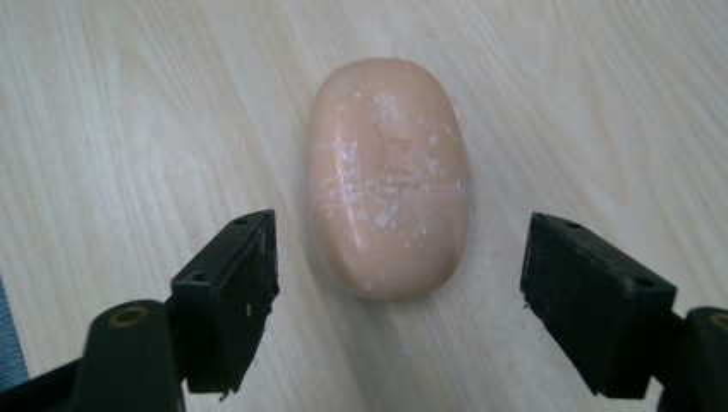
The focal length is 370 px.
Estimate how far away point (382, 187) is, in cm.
12.4
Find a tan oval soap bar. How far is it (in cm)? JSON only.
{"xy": [387, 169], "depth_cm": 12.6}
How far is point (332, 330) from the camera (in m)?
0.144
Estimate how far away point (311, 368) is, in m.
0.142
